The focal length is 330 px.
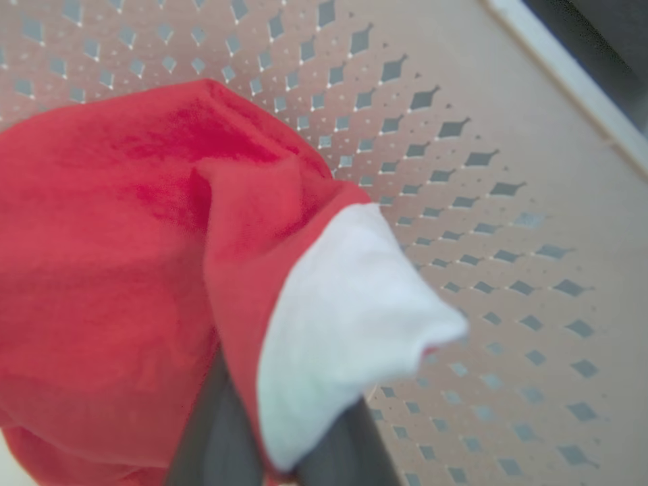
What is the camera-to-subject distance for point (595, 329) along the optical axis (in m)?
0.100

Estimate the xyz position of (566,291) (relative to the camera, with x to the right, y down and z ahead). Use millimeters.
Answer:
(73, 14, 105)

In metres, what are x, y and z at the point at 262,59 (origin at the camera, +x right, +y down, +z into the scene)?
(-0.020, -0.062, 0.107)

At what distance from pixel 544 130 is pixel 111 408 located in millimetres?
152

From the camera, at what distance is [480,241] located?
11.8cm

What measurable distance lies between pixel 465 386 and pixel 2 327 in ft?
0.574

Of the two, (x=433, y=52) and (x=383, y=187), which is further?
(x=383, y=187)

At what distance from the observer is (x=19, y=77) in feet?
0.291

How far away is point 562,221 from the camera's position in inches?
3.71

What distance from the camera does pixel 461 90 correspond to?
8.5 centimetres

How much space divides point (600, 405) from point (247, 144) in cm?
13.3

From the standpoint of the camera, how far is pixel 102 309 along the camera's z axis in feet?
0.366

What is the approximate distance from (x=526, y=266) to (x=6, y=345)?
185 millimetres

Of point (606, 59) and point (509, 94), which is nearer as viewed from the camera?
point (509, 94)

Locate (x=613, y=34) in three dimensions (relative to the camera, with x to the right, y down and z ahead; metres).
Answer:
(0.198, -0.143, 0.229)

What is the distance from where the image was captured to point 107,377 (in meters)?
0.108

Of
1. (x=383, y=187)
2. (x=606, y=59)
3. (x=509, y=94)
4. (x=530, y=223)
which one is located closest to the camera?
(x=509, y=94)

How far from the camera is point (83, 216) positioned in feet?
0.367

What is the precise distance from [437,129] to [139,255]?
0.109 metres

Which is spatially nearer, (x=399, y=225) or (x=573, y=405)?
(x=573, y=405)

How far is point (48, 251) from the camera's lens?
0.107 metres

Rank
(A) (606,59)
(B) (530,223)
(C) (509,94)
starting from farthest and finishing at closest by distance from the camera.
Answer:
1. (A) (606,59)
2. (B) (530,223)
3. (C) (509,94)
